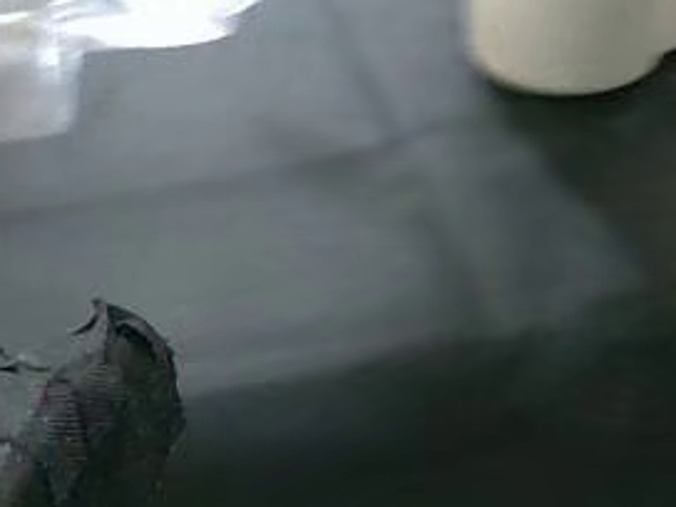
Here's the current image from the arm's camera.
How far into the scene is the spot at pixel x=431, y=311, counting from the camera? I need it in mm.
210
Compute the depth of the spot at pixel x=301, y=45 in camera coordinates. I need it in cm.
30.4
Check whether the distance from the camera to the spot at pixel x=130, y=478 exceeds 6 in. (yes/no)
No.
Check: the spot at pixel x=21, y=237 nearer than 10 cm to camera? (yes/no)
No.
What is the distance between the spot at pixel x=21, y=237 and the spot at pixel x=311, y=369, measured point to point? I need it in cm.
7.7
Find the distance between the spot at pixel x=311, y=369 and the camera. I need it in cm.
20.8
